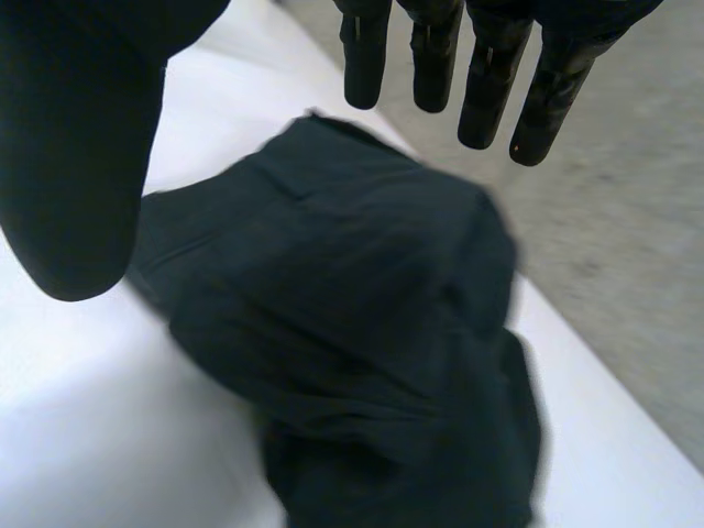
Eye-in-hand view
1. What's the distance to the spot at pixel (585, 255) from the camera position? Roughly is fine.
Approx. 0.59m.
2. Estimate the real-world distance between the spot at pixel (428, 139) and the spot at pixel (701, 149). Roughly is fine.
Approx. 0.36m.
3. Is the distance from the camera to the spot at pixel (604, 191) smaller than the distance from the camera to the spot at pixel (428, 139)? Write 1 for yes and 0 for no.
1
4. Say which is nearer to the lens: the spot at pixel (595, 278) or the spot at pixel (701, 149).
The spot at pixel (701, 149).
